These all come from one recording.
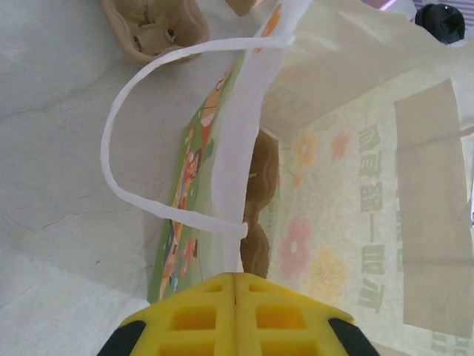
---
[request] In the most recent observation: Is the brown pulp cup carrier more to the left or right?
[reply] Left
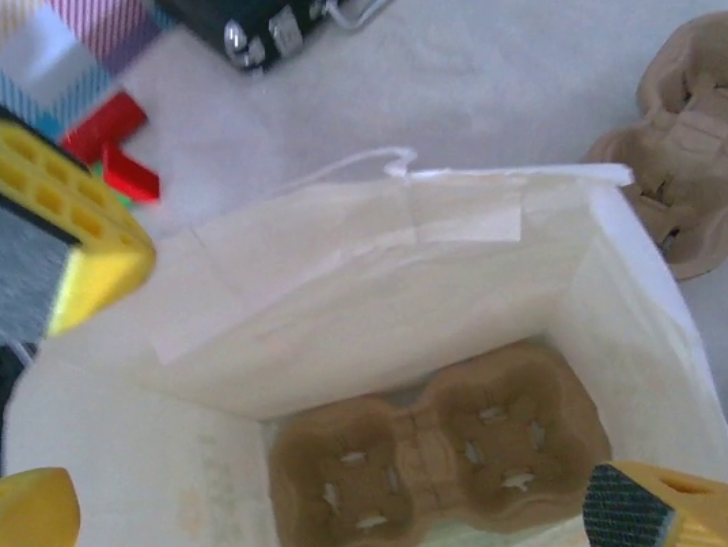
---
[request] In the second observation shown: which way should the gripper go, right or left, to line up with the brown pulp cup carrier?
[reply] Right
